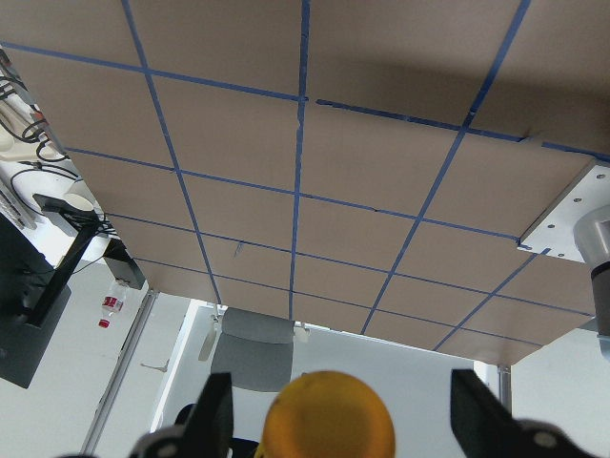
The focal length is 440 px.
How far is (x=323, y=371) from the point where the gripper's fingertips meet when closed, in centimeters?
1.8

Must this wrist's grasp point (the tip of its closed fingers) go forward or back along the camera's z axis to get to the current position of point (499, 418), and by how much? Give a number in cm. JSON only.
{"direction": "back", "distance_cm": 4.4}

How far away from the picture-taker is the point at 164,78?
66.5cm

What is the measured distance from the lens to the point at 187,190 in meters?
0.91

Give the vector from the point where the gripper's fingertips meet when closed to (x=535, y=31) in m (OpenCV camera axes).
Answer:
(0.247, -0.282, 0.338)

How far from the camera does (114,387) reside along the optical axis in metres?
1.31

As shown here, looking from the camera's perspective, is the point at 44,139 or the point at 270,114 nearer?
the point at 270,114

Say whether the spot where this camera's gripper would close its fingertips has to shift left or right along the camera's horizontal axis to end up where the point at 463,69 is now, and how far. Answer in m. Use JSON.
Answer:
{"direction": "right", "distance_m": 0.186}

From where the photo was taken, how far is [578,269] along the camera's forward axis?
87.8cm

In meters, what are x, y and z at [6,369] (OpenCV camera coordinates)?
(-0.783, 0.363, 1.148)

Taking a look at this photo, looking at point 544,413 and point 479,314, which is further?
point 544,413

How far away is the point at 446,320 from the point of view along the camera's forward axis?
3.993 feet

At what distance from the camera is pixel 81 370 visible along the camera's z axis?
2.39 metres

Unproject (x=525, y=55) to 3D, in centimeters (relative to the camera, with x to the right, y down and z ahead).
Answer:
(26.1, -20.8, 52.5)

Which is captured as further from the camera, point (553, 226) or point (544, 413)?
point (544, 413)

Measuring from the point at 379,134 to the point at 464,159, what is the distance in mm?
139

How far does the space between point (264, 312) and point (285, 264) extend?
0.38 meters

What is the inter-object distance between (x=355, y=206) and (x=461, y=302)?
0.45 m

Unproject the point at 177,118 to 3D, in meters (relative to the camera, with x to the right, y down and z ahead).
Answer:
(-0.214, -0.186, 0.736)

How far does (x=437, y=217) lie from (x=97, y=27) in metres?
0.63

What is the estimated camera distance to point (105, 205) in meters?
1.03

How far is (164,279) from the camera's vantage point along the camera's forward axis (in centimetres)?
135.7

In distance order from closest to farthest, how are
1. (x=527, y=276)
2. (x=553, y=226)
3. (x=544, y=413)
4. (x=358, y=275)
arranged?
(x=553, y=226) < (x=527, y=276) < (x=358, y=275) < (x=544, y=413)

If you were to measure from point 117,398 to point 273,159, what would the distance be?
3.174 feet

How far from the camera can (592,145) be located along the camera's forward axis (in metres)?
0.62

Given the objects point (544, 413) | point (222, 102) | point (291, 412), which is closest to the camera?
point (291, 412)

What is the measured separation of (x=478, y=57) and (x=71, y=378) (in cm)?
255.0
